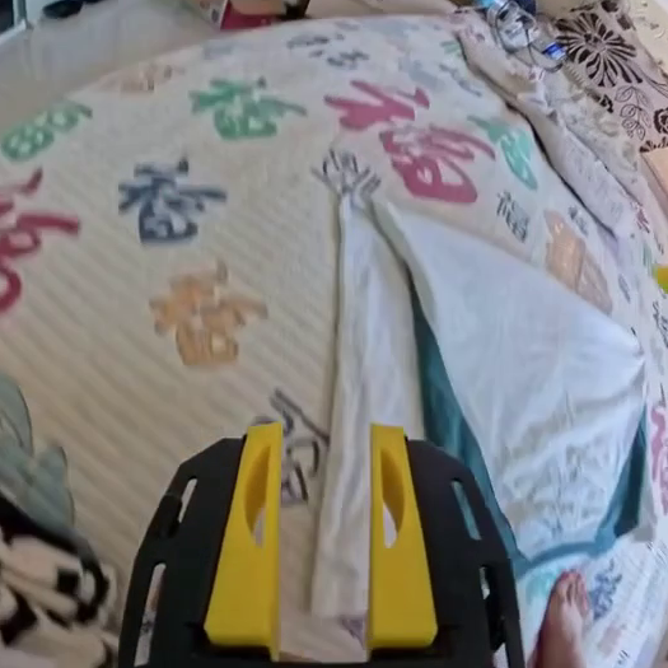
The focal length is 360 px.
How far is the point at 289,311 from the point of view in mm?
230

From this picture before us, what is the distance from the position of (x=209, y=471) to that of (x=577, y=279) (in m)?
0.51

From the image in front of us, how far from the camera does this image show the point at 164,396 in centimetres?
18.4

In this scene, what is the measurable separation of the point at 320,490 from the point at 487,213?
1.116 ft

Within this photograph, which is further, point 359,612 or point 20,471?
point 359,612

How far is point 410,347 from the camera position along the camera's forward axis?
0.854 ft

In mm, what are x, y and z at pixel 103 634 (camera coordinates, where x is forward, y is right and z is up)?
(109, -118, -141)

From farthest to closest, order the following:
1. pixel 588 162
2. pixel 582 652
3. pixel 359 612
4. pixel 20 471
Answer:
pixel 588 162 → pixel 582 652 → pixel 359 612 → pixel 20 471

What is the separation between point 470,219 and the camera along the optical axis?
0.35 m

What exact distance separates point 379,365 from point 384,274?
0.07 m

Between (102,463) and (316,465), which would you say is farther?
(316,465)

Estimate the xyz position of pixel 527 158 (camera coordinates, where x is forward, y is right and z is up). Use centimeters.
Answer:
(49.4, 29.9, 29.2)

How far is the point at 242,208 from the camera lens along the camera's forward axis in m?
0.25

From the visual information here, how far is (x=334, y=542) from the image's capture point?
0.19m

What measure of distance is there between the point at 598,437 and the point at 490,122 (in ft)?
1.52

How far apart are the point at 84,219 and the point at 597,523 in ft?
1.85

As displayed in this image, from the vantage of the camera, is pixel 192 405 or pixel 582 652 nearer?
pixel 192 405

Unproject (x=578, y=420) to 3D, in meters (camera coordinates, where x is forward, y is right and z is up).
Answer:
(0.323, 0.265, -0.080)

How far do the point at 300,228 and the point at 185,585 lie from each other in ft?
0.79

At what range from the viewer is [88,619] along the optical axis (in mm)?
108

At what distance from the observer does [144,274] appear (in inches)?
8.08

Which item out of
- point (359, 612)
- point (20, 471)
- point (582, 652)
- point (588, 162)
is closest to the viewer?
point (20, 471)

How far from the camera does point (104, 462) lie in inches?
6.35
